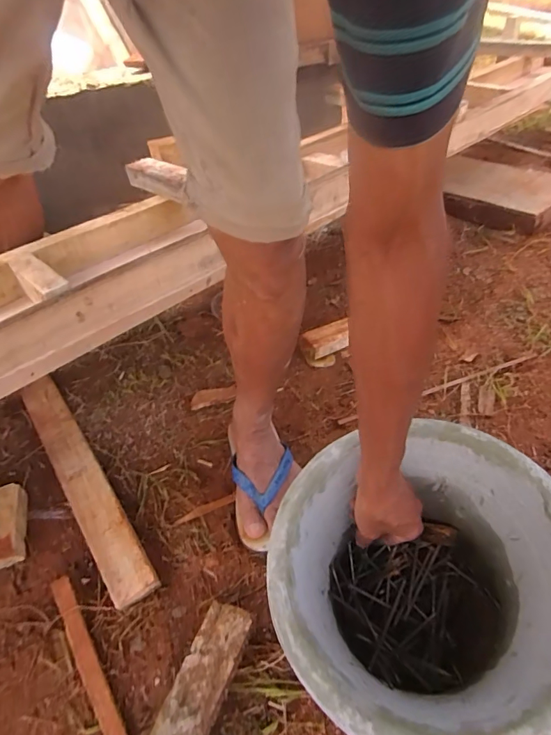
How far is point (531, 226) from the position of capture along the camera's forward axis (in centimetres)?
117.2

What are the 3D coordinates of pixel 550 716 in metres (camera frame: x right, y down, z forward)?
(0.198, 0.252, 0.292)

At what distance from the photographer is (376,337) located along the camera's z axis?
316mm

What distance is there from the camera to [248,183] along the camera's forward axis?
0.334 m

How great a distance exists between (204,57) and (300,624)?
18.19 inches

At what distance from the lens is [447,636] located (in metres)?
0.459

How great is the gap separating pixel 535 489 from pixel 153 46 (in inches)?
20.18

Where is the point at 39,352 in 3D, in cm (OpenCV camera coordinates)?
(-30.5, -1.8, 57.8)

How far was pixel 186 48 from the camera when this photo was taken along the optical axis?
329 mm

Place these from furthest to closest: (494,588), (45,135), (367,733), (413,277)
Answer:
(45,135) → (494,588) → (367,733) → (413,277)

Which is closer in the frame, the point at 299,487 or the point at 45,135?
the point at 299,487

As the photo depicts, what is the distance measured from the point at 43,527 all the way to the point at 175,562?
23.1 centimetres

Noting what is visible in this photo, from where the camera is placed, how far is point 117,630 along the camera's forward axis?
1.833 ft

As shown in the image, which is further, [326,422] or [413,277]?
[326,422]

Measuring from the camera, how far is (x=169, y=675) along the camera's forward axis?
1.672ft

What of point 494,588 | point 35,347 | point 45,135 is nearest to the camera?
point 494,588

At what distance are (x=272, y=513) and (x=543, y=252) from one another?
100.2 centimetres

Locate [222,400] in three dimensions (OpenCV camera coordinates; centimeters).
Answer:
(-10.0, 6.3, 82.4)

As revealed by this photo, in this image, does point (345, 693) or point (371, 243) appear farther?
point (345, 693)

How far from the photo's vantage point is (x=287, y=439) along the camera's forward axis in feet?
2.449

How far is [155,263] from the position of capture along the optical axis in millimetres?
643

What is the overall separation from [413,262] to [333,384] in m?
0.598

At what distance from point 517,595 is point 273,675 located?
291mm
